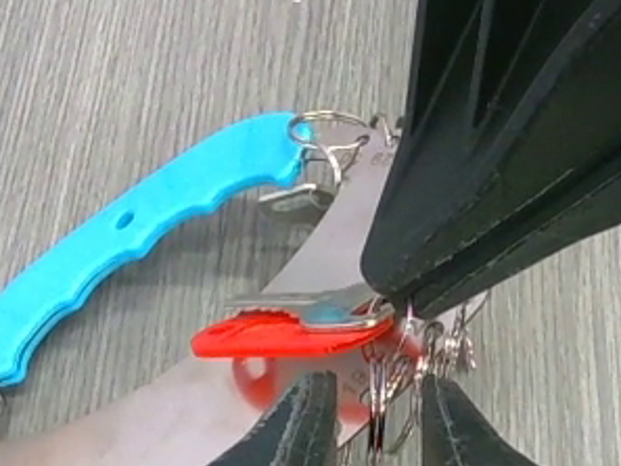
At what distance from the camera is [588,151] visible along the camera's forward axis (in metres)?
0.11

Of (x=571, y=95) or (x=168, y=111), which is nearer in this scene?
(x=571, y=95)

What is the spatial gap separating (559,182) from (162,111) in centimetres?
18.8

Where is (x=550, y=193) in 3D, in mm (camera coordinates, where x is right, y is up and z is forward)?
(35, 6, 117)

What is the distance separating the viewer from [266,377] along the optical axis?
0.580ft

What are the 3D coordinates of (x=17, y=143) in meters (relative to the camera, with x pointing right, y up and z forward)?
(-0.092, 0.028, 0.272)

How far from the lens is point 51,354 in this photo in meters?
0.24

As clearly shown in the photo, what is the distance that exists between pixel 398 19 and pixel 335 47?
0.087ft

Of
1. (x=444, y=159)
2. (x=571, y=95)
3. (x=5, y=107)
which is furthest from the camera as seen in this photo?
(x=5, y=107)

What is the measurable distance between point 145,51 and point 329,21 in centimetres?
6.4

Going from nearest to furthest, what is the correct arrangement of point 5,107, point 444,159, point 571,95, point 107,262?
point 571,95
point 444,159
point 107,262
point 5,107

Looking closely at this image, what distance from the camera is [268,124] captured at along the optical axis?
0.24m

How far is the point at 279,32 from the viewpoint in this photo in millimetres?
295

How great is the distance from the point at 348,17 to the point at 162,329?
13.0 centimetres

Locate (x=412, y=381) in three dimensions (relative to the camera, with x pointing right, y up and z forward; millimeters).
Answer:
(20, -29, 160)

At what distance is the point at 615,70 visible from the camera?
0.307ft

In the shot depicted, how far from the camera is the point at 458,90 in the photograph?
138 millimetres

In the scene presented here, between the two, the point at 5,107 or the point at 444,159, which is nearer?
the point at 444,159

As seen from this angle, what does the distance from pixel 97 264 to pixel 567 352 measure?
0.14 metres

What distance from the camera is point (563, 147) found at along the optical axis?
10.7 cm

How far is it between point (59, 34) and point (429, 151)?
190mm

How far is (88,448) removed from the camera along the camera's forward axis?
22.5cm

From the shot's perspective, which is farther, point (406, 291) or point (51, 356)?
point (51, 356)
